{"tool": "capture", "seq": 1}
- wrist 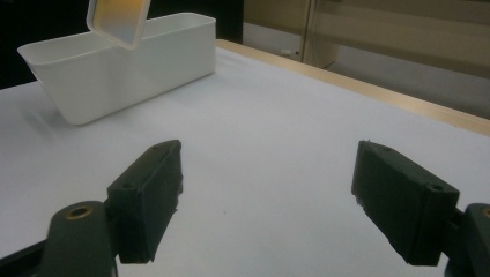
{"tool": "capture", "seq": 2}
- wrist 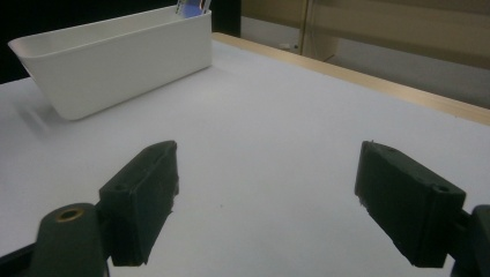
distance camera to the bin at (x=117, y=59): 337 mm
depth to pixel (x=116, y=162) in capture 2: 280 mm
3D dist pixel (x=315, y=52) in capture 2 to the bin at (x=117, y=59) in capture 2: 1883 mm
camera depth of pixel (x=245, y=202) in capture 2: 236 mm
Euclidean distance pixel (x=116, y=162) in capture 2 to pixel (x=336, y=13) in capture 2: 1694 mm
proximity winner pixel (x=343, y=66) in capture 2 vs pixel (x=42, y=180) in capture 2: pixel (x=42, y=180) in capture 2
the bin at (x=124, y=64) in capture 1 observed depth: 344 mm
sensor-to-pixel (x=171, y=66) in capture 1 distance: 398 mm
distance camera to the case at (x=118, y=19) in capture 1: 292 mm
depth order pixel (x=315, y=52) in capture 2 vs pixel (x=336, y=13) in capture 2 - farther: pixel (x=315, y=52) in capture 2
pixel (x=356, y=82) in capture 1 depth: 499 mm
